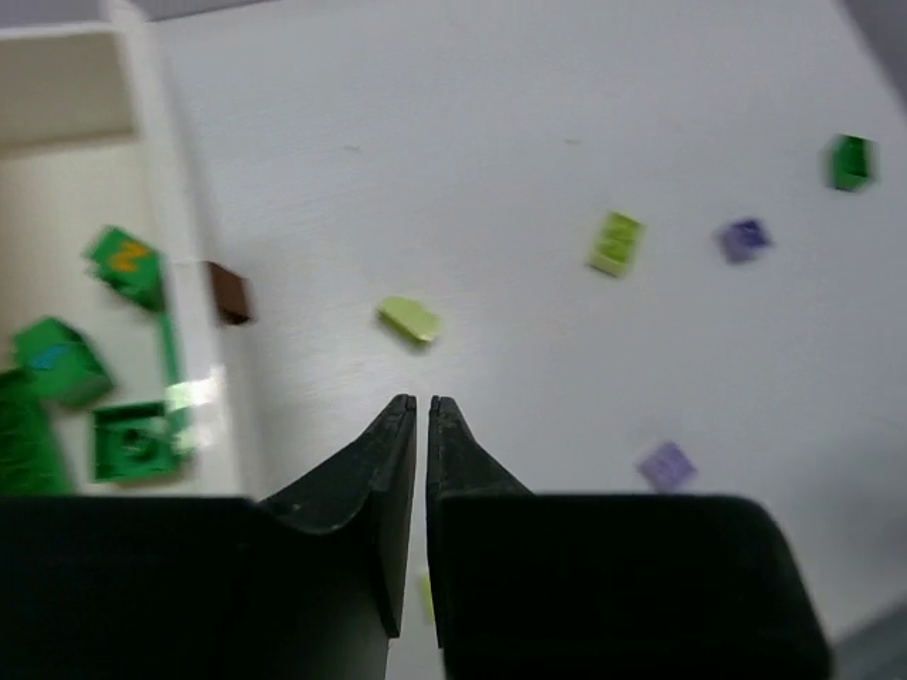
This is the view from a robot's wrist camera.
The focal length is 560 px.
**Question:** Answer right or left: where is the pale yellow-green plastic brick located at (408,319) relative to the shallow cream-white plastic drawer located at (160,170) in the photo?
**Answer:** right

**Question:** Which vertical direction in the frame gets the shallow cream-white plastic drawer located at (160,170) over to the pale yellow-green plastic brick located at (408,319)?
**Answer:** down

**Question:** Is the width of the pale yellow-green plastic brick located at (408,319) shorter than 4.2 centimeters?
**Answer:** yes

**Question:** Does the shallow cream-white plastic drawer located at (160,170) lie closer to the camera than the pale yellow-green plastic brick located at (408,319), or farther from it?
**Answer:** closer

